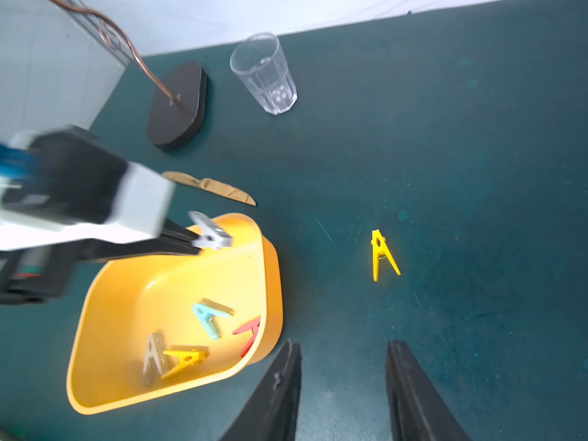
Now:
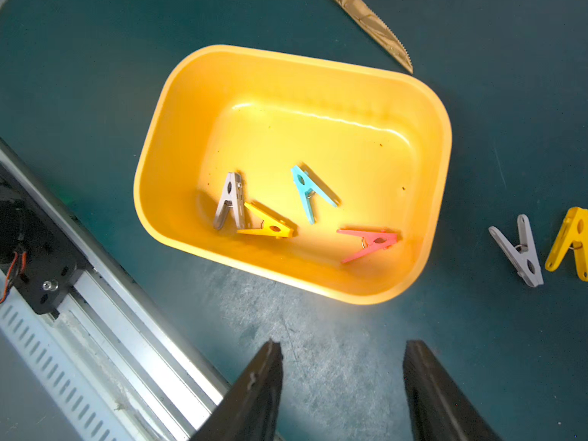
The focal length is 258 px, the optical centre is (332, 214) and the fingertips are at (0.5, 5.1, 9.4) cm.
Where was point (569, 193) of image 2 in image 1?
[370, 224]
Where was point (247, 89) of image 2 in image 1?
[153, 271]
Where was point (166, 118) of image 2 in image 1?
[90, 320]
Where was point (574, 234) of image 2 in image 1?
[377, 248]
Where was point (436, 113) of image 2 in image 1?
[250, 225]
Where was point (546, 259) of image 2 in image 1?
[372, 273]
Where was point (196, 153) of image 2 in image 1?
[123, 335]
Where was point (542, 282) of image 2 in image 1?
[376, 291]
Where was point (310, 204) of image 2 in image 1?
[213, 325]
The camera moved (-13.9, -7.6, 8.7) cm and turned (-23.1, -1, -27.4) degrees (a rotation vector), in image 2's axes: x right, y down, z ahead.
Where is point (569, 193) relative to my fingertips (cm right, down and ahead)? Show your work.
Same point in image 1: (370, 224)
Lens distortion: small
With the camera's turn undone = (370, 224) rotated by (23.1, 1, 27.4) degrees = (393, 139)
Shift in x = 393 - 569 = -176 px
Pixels from centre = 393 - 332 = 61 px
Depth = (focal length * move right - pixels from centre * move ahead) / shift = (258 * (-13.9) - 61 * 8.7) / (-176) = (-3586.2 - 530.7) / (-176) = -4116.9 / (-176) = 23.4 cm
Right of the camera = (x - centre x) * depth / focal length = (569 - 332) * 23.4 / 258 = 21.5 cm
Down from the camera = (y - centre y) * depth / focal length = (193 - 214) * 23.4 / 258 = -1.9 cm
Offset = (right, down, depth) - fingertips = (21.5, -1.9, 23.4) - (0.5, 5.1, 9.4) = (21.0, -7.0, 14.0) cm
If I closed now, would that point be between the fingertips? no
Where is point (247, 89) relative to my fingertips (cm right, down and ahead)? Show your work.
Same point in image 1: (153, 271)
Lens distortion: small
With the camera's turn undone = (153, 271) rotated by (23.1, 1, 27.4) degrees = (168, 77)
Shift in x = 168 - 247 = -79 px
Pixels from centre = 168 - 332 = -164 px
Depth = (focal length * move right - pixels from centre * move ahead) / shift = (258 * (-13.9) - (-164) * 8.7) / (-79) = (-3586.2 - (-1426.8)) / (-79) = -2159.4 / (-79) = 27.3 cm
Right of the camera: about -9.1 cm
Down from the camera: about -12.4 cm
Offset = (right, down, depth) - fingertips = (-9.1, -12.4, 27.3) - (0.5, 5.1, 9.4) = (-9.6, -17.5, 17.9) cm
If I closed now, would that point be between the fingertips? no
